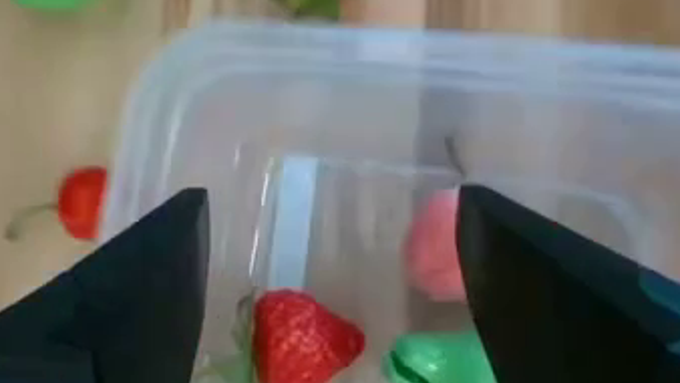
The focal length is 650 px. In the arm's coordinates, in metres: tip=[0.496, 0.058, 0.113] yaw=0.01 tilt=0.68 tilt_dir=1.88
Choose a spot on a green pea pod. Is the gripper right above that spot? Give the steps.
Green pea pod: pixel (439, 373)
Where the gripper would land: (390, 252)
Offset right in the picture ≈ 0.014 m
Offset up in the picture ≈ -0.032 m
Picture right, in the arm's axes = (cos(yaw), sin(yaw)) = (cos(0.01), sin(0.01)) = (1.000, 0.010)
Picture up, in the arm's axes = (-sin(yaw), cos(yaw)) = (-0.010, 1.000)
Move = offset right × picture right + offset up × picture up = 0.014 × (1.000, 0.010) + (-0.032) × (-0.010, 1.000) = (0.014, -0.032) m
Goal = tip + move = (0.496, 0.058) + (0.014, -0.032) = (0.510, 0.026) m
Distance to move = √(0.014² + (-0.032)²) = 0.035 m
Lined up (within 0.02 m)? 0.035 ≥ 0.02, so no
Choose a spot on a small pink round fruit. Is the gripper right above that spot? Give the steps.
Small pink round fruit: pixel (431, 259)
Where the gripper would land: (390, 252)
Offset right in the picture ≈ 0.013 m
Offset up in the picture ≈ -0.002 m
Picture right, in the arm's axes = (cos(yaw), sin(yaw)) = (cos(0.01), sin(0.01)) = (1.000, 0.010)
Picture up, in the arm's axes = (-sin(yaw), cos(yaw)) = (-0.010, 1.000)
Move = offset right × picture right + offset up × picture up = 0.013 × (1.000, 0.010) + (-0.002) × (-0.010, 1.000) = (0.013, -0.002) m
Goal = tip + move = (0.496, 0.058) + (0.013, -0.002) = (0.509, 0.056) m
Distance to move = √(0.013² + (-0.002)²) = 0.013 m
Lined up (within 0.02 m)? 0.013 < 0.02, so yes
